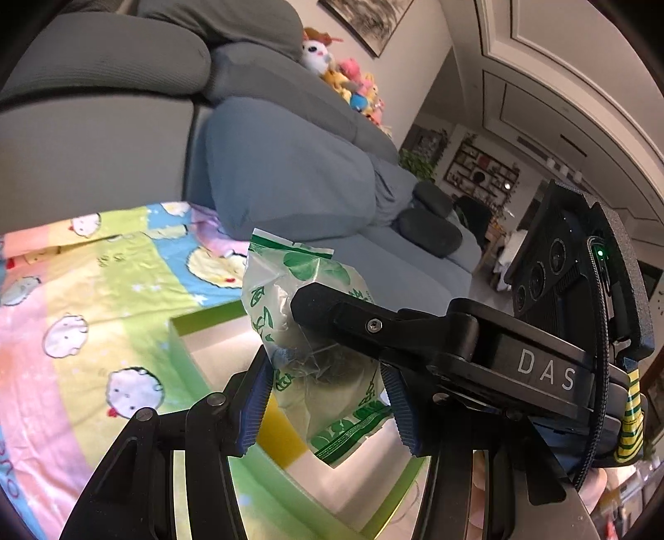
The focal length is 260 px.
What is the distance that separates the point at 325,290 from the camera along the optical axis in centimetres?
9.5

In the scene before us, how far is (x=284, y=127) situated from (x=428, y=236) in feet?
3.360

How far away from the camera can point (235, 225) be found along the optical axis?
50.5 centimetres

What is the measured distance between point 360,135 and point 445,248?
72.8cm

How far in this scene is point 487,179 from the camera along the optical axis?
3537mm

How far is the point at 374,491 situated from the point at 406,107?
85.71 inches

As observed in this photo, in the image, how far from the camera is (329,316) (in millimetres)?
88

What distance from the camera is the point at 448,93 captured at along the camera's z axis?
2.640 metres

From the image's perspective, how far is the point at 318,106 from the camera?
0.708 metres

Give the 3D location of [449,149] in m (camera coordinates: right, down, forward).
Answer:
(2.143, -2.390, 3.737)

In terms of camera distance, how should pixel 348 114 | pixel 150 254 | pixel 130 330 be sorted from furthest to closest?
pixel 348 114 → pixel 150 254 → pixel 130 330

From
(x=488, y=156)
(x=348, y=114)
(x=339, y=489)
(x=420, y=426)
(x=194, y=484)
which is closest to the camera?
(x=194, y=484)

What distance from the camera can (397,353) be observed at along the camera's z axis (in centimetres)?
7.2

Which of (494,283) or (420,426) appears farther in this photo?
(494,283)

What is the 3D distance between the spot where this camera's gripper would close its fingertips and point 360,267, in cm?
61.1

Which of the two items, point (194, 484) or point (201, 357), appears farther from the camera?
point (201, 357)

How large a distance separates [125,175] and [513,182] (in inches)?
190.53

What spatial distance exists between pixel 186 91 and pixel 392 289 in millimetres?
745

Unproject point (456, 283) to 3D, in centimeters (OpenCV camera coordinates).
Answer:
(57.3, -0.3, 105.5)

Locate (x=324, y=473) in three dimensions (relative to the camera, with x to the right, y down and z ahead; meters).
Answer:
(-0.005, 0.198, 0.215)

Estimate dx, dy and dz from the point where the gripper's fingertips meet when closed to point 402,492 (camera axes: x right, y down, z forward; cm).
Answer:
(6.5, 14.9, 3.2)

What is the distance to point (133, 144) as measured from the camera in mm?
362

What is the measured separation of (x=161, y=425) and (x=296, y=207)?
0.586 metres

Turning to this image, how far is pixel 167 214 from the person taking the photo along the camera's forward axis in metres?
0.486

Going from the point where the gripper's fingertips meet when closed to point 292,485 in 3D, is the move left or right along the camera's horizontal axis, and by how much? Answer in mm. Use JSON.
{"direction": "left", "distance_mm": 26}

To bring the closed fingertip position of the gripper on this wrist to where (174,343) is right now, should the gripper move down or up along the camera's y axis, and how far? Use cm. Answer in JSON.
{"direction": "down", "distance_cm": 2.3}
